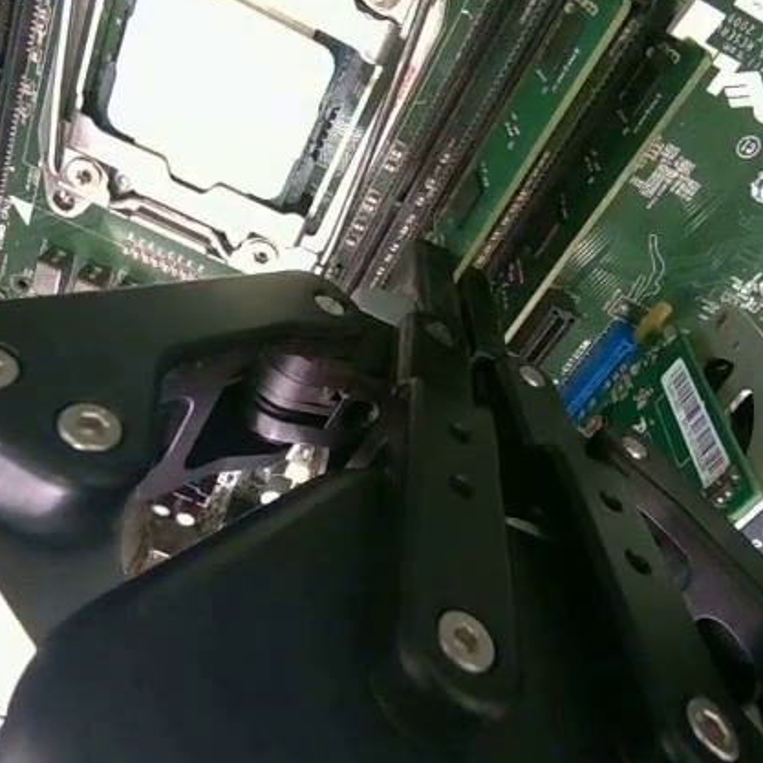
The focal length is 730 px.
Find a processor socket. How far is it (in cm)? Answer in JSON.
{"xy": [255, 42], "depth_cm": 15.2}
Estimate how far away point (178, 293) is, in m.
0.10
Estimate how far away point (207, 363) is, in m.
0.10
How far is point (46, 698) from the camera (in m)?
0.05
